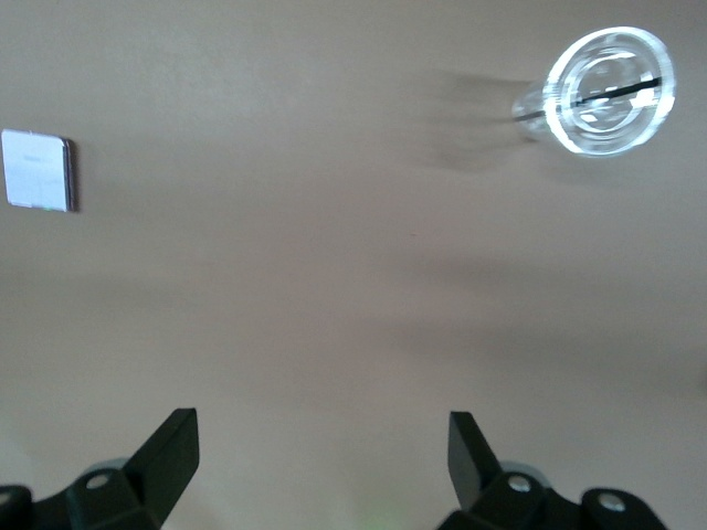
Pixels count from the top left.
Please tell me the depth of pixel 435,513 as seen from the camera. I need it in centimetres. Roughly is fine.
62cm.
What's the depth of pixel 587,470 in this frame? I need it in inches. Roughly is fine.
23in.
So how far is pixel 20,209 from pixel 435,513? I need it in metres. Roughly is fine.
0.70m.
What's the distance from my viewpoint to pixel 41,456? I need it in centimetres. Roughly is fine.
62cm.
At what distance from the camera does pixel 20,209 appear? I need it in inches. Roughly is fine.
21in.
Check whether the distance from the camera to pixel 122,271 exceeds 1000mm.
No.
